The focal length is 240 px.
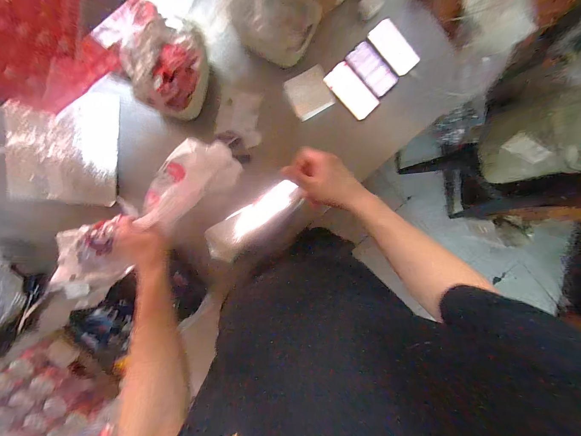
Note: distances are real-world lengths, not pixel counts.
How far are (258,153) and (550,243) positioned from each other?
1.542 meters

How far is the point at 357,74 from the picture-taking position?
68.3cm

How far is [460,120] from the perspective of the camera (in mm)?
829

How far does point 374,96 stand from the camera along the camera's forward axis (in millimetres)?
689

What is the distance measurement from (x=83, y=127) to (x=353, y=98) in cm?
76.1

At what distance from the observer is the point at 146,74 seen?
579 millimetres

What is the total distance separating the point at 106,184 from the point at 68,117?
20.2 centimetres

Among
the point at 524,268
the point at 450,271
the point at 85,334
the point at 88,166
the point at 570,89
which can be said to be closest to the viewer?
the point at 450,271

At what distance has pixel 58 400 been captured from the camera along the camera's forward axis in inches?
24.50

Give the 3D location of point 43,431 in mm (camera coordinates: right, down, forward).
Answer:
(-616, 531, 607)

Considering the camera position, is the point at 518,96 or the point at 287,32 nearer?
the point at 287,32

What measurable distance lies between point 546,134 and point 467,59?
0.448m

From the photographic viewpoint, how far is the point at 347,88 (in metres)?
0.688

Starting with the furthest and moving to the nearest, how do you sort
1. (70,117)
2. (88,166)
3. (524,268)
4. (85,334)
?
1. (524,268)
2. (88,166)
3. (70,117)
4. (85,334)

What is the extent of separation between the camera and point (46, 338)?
0.683 meters

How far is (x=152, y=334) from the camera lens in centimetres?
41.9

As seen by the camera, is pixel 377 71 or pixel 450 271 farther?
pixel 377 71

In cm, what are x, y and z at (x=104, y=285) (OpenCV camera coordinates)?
(-49.5, 18.0, 65.0)

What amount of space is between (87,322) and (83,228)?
0.240m

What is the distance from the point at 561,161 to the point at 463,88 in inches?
19.10

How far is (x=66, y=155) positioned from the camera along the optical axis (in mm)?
684

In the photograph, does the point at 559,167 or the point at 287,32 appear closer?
the point at 287,32

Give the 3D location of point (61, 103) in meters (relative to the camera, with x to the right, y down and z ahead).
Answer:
(-0.333, -0.167, 0.354)
